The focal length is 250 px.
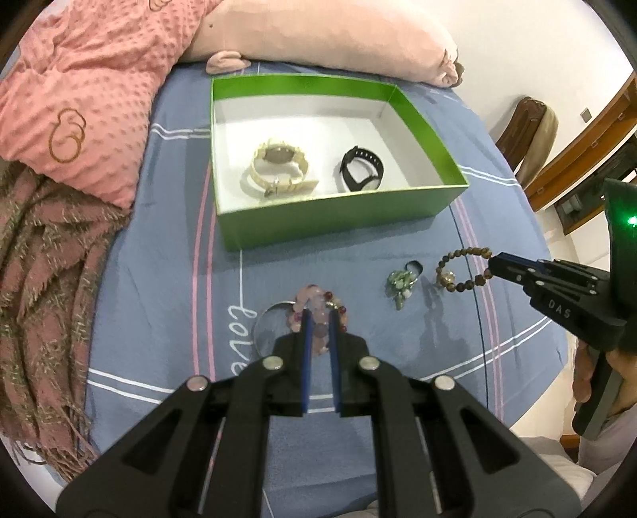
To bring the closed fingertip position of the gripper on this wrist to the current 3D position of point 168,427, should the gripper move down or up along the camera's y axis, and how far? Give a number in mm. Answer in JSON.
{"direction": "down", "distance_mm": 16}

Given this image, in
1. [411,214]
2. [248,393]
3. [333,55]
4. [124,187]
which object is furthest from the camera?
[333,55]

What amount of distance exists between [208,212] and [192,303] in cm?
9.7

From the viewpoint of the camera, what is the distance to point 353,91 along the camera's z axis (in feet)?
0.987

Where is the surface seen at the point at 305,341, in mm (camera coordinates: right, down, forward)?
(-5, 35, 95)

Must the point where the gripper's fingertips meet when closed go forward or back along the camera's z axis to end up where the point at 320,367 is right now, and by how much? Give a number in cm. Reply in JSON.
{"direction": "forward", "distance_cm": 7.6}

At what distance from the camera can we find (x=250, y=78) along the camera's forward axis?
239mm

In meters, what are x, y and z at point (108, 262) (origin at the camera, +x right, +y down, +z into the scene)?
(-0.221, 0.009, 0.187)

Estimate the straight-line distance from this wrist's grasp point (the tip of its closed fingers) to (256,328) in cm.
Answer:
9.8

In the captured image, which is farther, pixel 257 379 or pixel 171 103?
pixel 171 103

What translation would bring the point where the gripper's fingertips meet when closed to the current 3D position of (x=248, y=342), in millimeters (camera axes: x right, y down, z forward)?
(-61, 43, 70)

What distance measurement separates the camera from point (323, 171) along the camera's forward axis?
29.0cm

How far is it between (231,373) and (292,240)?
141 mm

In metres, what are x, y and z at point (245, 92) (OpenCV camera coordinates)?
(-0.094, -0.209, 0.256)

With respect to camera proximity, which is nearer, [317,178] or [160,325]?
[160,325]

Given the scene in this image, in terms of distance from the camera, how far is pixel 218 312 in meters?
0.204

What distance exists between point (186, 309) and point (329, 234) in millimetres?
164

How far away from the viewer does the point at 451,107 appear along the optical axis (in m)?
0.494

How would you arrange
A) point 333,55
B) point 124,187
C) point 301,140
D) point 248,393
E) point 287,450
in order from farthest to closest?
point 333,55 > point 301,140 > point 124,187 > point 287,450 > point 248,393

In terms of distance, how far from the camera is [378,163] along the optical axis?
29.5cm

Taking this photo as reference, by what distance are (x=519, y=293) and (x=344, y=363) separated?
396 millimetres

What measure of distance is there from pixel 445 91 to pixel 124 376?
0.915 metres

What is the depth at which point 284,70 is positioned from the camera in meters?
0.373

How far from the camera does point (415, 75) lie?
0.431m

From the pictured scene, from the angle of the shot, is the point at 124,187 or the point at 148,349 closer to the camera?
the point at 148,349

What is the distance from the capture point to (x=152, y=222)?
216mm

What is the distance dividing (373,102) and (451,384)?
0.393 metres
